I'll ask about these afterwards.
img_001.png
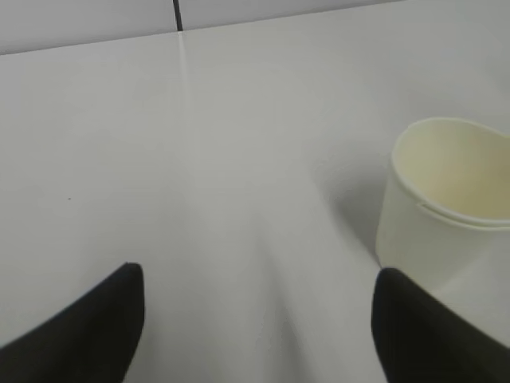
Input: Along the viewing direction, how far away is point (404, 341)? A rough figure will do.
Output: About 9 cm.
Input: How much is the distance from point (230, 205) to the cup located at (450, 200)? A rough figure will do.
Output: About 14 cm.
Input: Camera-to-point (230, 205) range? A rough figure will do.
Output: About 29 cm.
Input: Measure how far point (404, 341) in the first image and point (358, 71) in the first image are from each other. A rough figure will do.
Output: About 36 cm.
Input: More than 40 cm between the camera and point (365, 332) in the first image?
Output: No.
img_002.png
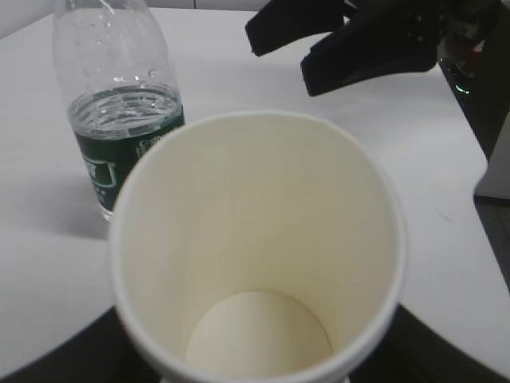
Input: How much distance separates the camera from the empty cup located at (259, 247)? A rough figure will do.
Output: About 14 cm.
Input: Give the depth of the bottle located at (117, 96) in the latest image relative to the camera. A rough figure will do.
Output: About 20 cm.
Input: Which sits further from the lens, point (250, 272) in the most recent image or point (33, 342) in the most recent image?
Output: Point (33, 342) in the most recent image.
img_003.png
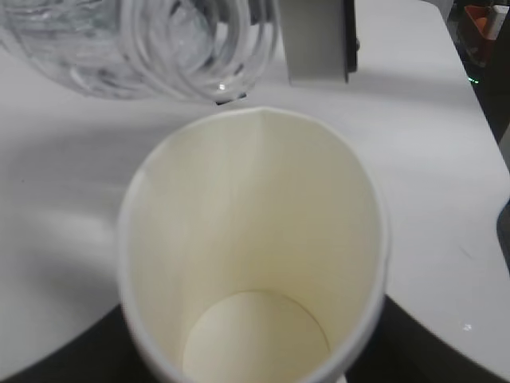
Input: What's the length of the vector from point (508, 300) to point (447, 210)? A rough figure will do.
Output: About 7 cm.
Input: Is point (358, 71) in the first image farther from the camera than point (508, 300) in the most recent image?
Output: Yes.
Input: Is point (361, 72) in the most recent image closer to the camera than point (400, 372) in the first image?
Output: No.
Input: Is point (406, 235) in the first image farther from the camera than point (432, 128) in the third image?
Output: No.
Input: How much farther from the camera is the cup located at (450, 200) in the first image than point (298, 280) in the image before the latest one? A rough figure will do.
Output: 9 cm.
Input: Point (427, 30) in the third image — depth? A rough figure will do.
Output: About 50 cm.
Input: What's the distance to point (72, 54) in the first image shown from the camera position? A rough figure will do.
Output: About 44 cm.
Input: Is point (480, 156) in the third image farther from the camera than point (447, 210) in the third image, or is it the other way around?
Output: Point (480, 156) in the third image.
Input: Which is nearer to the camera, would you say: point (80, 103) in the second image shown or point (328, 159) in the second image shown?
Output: Point (328, 159) in the second image shown.
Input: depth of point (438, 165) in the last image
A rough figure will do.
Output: About 29 cm.
